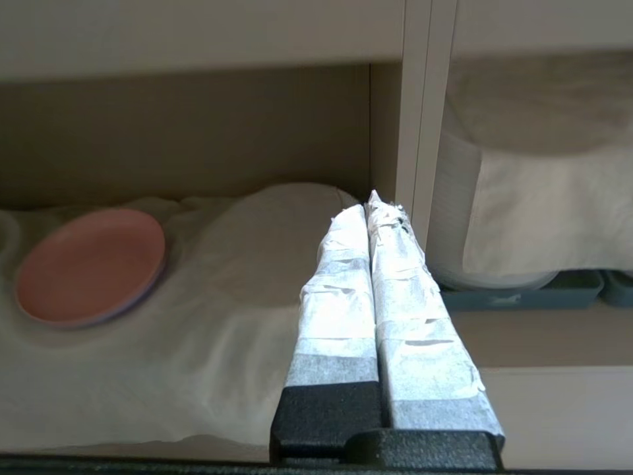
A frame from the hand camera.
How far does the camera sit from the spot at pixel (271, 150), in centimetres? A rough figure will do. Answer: That's 69 centimetres.
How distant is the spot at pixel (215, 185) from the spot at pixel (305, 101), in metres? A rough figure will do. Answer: I get 0.22 metres.
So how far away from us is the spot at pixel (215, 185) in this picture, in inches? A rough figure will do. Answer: Around 29 inches.
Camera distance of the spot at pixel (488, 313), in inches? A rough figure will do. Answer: The camera is 22 inches from the spot at pixel (488, 313).
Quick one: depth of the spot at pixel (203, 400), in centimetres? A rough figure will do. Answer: 54 centimetres or so.
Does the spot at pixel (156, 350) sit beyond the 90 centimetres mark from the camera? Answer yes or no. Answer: No
